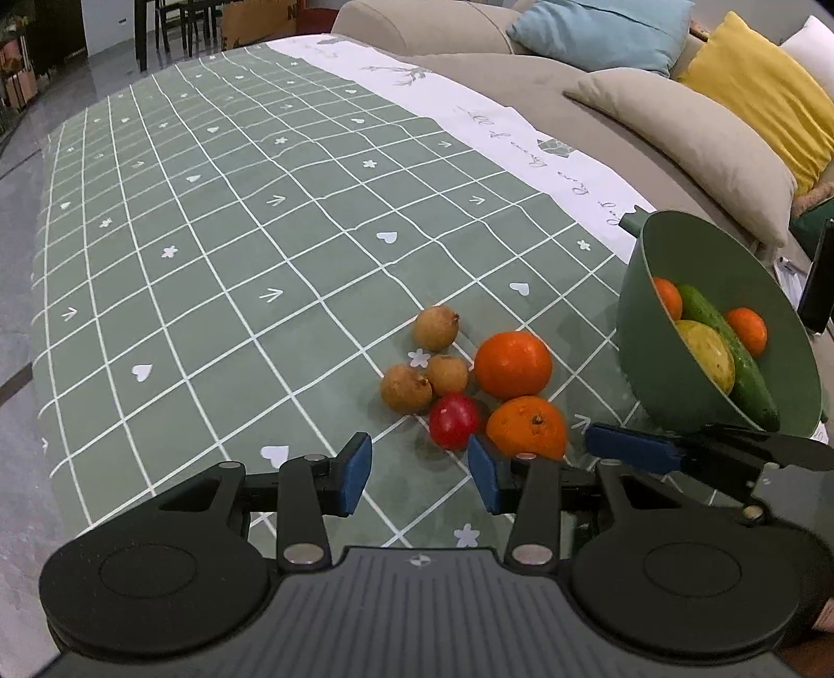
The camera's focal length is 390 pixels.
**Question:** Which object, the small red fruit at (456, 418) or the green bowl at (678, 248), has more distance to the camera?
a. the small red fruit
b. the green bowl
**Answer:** b

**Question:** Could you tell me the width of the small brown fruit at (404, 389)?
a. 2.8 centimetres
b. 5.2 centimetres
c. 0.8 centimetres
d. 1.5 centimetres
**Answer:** a

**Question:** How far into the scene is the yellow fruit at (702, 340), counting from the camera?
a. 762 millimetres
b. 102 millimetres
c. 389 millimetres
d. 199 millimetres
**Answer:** d

